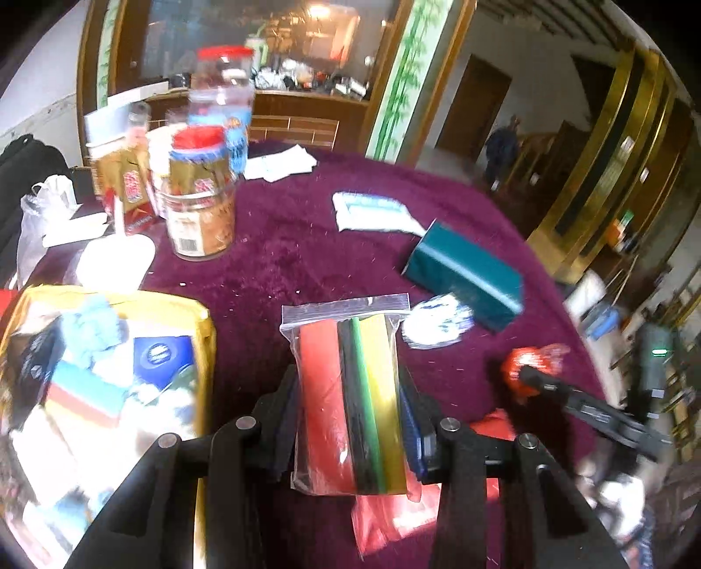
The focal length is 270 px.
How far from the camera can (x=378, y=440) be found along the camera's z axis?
0.086 meters

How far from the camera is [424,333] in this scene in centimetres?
25.7

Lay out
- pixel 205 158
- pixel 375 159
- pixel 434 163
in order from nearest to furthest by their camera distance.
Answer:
pixel 205 158
pixel 375 159
pixel 434 163

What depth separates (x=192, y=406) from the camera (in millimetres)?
151

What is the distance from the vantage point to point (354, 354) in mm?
104

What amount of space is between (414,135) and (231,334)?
1.238m

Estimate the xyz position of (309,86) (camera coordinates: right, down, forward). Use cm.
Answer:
(-14.9, -88.1, 84.0)

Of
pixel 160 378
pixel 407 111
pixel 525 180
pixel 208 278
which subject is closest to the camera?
pixel 160 378

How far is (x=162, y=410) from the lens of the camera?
0.448 ft

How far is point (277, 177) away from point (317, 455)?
442mm

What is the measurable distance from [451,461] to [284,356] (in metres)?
0.183

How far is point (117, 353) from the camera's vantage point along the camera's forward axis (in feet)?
0.501

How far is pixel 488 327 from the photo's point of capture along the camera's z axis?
299 millimetres

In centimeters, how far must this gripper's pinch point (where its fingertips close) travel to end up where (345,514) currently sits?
11.9

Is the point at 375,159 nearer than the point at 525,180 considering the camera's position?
Yes

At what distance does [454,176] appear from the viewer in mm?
3091

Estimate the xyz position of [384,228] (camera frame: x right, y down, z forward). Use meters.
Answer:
(0.056, -0.106, 0.379)

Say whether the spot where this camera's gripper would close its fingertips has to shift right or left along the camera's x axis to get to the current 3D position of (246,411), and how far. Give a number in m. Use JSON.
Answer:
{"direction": "left", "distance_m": 0.076}

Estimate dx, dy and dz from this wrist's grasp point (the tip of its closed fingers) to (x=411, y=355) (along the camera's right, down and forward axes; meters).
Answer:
(0.064, 0.018, 0.125)

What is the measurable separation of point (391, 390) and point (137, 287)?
27.5cm

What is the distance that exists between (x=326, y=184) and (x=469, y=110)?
15.098ft

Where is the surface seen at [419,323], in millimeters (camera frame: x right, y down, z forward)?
(73, 22, 261)

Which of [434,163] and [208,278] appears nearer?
[208,278]

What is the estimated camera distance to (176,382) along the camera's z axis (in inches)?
6.12

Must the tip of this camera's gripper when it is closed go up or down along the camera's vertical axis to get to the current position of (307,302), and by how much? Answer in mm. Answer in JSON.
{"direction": "up", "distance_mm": 34}

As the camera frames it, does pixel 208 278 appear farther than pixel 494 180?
No

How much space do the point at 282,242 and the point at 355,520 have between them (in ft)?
0.960
